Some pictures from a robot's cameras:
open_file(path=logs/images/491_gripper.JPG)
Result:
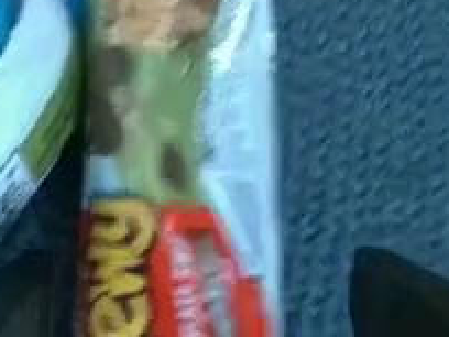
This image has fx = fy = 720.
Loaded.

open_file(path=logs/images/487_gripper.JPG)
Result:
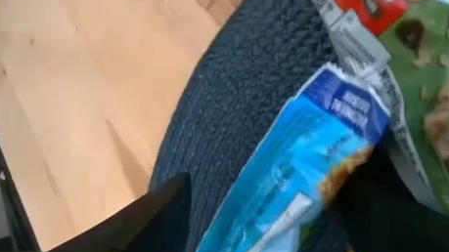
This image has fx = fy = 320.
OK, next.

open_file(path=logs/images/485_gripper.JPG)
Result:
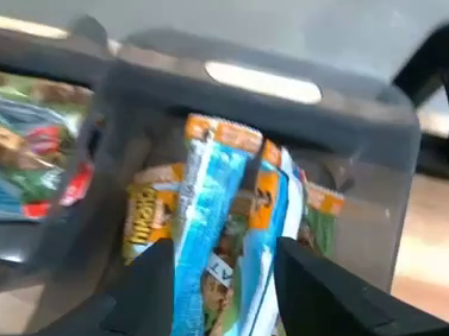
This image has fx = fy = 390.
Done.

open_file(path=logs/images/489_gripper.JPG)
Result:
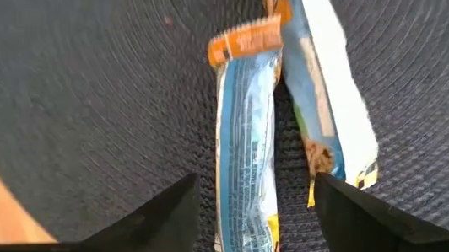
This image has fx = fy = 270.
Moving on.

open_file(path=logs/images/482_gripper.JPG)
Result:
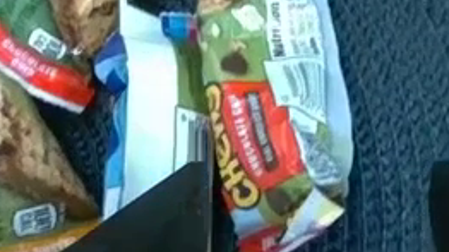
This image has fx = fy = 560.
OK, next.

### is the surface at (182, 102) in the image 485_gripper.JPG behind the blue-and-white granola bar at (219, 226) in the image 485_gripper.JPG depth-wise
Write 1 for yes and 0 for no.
1

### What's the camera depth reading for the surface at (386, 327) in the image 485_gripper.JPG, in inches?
It's about 2.4 inches away.

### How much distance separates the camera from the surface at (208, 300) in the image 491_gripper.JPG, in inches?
Around 4.0 inches.

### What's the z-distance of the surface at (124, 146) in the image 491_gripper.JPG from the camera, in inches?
Looks like 3.9 inches.

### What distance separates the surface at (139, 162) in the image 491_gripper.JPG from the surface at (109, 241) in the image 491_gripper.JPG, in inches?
Straight line: 0.5 inches.

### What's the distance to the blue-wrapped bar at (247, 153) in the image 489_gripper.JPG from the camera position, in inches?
4.6 inches, roughly.

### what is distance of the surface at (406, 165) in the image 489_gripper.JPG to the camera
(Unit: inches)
That's 5.3 inches.

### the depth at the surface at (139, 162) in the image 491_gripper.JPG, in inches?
4.0 inches, roughly.

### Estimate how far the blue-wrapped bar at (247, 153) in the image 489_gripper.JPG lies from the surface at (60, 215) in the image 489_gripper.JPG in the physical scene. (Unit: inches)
Straight line: 4.5 inches.

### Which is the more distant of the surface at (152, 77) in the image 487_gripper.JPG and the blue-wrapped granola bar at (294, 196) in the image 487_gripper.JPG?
I think the surface at (152, 77) in the image 487_gripper.JPG.

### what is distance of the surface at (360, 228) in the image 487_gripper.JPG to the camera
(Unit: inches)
Its depth is about 3.4 inches.

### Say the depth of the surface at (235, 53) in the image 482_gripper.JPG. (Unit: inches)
I'd estimate 5.7 inches.

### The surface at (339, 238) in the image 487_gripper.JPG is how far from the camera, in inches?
Approximately 4.1 inches.

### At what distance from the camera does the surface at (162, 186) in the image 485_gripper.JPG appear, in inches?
7.7 inches from the camera.

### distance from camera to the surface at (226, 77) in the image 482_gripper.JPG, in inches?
Roughly 5.7 inches.

